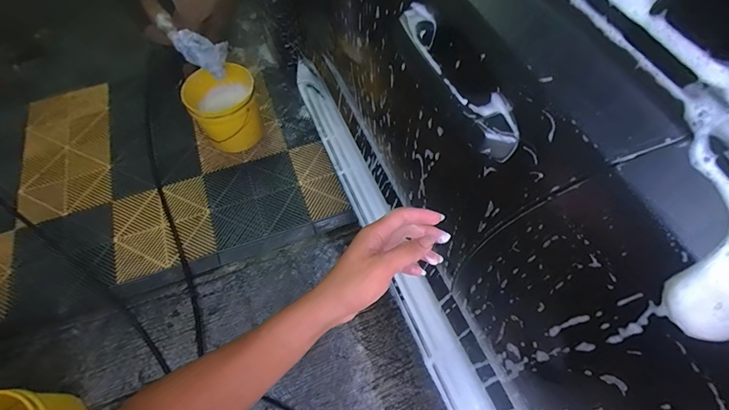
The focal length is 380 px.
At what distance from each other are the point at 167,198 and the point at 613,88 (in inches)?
69.87

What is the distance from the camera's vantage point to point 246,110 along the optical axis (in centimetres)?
166.8

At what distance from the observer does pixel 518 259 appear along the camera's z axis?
48.1 cm

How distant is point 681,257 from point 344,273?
28.3 centimetres

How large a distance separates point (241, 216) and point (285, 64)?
2.535 ft

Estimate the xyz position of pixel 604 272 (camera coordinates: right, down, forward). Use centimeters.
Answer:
(23.2, 6.5, 37.2)

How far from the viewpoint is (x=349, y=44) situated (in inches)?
31.90

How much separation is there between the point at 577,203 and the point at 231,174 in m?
1.61

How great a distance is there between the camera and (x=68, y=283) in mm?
1552

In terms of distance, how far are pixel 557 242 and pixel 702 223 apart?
124 mm

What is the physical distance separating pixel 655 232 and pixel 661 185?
4.0 cm

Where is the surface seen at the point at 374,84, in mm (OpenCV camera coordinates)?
(18, -235, 743)

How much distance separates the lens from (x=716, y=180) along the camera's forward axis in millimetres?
312

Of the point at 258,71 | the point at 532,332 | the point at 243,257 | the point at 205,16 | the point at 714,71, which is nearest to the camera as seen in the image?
the point at 714,71

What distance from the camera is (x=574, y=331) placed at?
16.92 inches

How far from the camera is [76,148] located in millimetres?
2013

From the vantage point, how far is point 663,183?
1.073ft

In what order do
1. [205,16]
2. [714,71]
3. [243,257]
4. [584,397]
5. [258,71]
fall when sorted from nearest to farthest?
[714,71] → [584,397] → [243,257] → [205,16] → [258,71]

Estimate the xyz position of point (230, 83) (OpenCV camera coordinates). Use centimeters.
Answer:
(-62.8, -56.9, 176.4)

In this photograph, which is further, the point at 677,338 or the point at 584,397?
the point at 584,397

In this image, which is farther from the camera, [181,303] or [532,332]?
[181,303]

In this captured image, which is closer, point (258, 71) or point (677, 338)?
point (677, 338)

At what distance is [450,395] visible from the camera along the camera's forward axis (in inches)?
41.45
